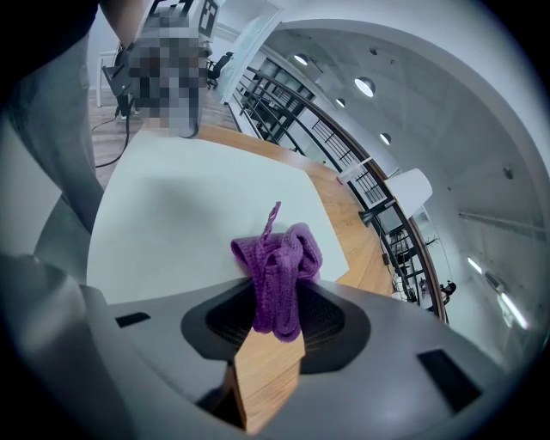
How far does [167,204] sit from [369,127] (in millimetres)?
6167

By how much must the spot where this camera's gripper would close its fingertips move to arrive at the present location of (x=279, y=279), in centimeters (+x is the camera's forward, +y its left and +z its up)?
(-1.3, -1.0, 0.5)

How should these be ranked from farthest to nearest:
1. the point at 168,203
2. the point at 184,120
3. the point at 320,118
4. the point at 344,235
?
the point at 320,118 > the point at 344,235 > the point at 184,120 > the point at 168,203

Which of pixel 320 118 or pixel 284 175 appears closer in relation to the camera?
pixel 284 175

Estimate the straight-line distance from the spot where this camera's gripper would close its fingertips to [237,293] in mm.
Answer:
34

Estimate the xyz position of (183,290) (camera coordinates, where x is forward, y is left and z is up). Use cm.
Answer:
(8.0, 7.2, -5.7)

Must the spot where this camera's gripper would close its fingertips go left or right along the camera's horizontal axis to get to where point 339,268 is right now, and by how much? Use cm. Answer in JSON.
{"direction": "right", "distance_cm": 11.2}

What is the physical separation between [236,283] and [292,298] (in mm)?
46

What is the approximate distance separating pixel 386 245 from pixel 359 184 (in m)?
4.791

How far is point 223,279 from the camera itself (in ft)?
0.332

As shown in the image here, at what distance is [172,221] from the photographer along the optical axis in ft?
0.324

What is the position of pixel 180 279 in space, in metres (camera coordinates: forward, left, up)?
(0.082, 0.076, -0.050)

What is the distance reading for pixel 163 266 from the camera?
0.259ft

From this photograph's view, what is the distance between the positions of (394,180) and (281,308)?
72.8 cm

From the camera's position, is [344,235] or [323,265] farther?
[344,235]

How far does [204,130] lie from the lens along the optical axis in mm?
262

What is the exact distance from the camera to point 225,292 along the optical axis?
7.7 centimetres

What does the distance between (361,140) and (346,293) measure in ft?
19.756

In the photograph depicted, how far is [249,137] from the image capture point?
362 mm

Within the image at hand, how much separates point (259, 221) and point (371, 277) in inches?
18.78

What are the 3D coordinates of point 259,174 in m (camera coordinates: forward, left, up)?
(0.199, 0.027, 0.067)

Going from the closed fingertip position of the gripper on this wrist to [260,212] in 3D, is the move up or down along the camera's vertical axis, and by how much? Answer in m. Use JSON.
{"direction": "up", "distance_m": 0.058}

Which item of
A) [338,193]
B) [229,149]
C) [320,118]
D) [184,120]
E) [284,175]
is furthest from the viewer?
[320,118]

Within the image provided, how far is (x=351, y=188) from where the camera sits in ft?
2.786

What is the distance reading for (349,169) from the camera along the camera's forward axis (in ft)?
2.081

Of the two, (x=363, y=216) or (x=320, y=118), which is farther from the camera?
(x=320, y=118)

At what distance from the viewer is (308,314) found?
0.269 ft
